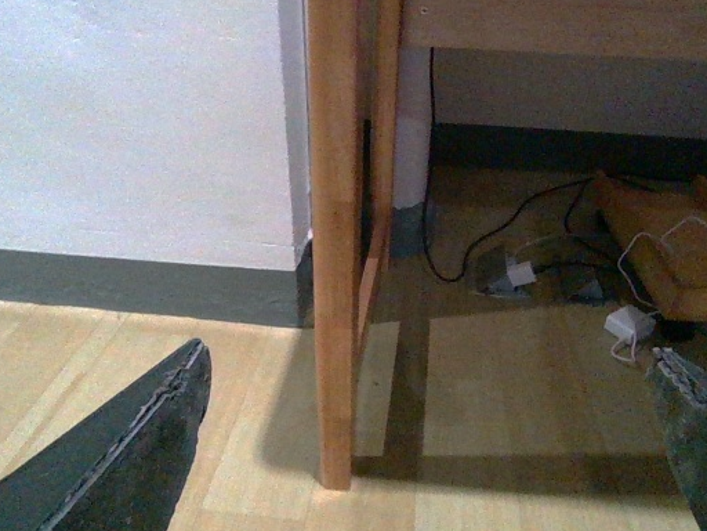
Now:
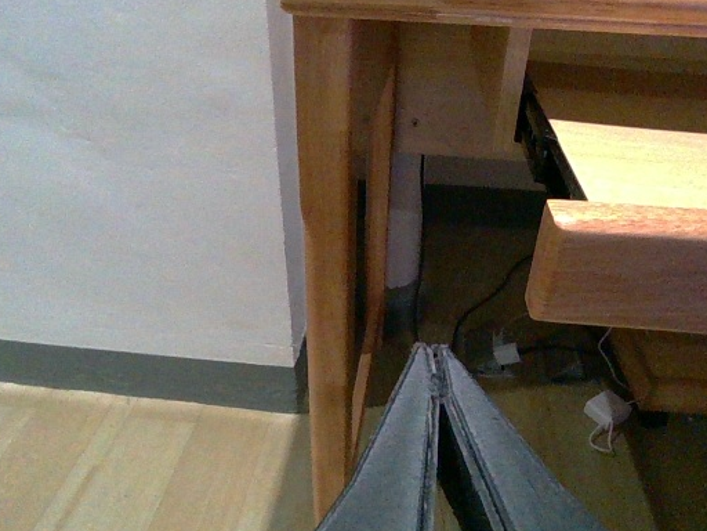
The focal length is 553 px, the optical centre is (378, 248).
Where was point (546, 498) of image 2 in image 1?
on the gripper
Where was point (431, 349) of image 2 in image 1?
on the gripper
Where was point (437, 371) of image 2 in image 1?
on the gripper
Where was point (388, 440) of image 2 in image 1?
on the gripper
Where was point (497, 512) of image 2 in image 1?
on the gripper
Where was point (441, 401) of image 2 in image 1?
on the gripper
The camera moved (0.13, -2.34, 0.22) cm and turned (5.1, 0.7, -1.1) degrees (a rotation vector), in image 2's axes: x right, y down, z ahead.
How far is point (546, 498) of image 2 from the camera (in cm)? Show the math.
Same point in image 1: it moves with the camera, so can't triangulate
Depth by eye ≈ 6.5 cm
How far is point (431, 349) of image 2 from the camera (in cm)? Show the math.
Same point in image 1: it moves with the camera, so can't triangulate
Depth by eye ≈ 9.7 cm
